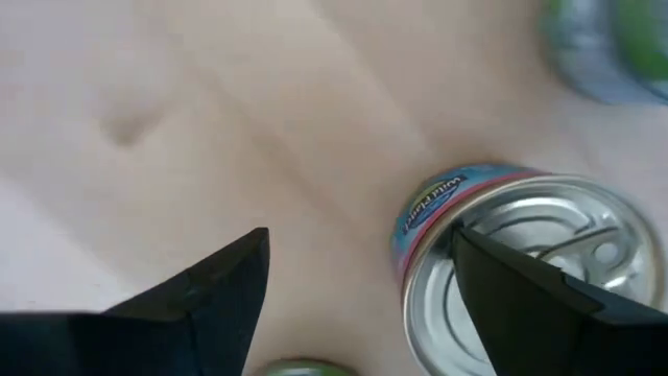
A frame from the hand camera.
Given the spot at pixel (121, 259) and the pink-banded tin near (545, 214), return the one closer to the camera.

Should be the pink-banded tin near (545, 214).

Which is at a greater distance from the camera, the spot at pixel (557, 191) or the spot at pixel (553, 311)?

The spot at pixel (557, 191), it's more distant.

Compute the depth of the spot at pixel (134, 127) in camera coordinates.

About 5.0 inches from the camera.

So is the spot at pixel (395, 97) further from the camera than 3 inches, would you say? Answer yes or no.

Yes.

